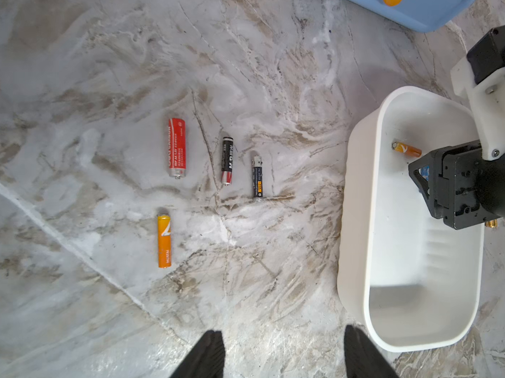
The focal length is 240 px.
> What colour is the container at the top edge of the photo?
Light blue
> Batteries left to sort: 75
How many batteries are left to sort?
75 batteries
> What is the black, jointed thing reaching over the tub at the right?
It looks like a robot gripper on the end of an arm.
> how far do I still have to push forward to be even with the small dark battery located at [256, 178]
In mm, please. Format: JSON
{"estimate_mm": 165}
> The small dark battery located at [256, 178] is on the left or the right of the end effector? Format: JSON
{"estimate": "left"}
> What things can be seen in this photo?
Batteries, a white tub, a blue container, robot grippers, a marble-look surface
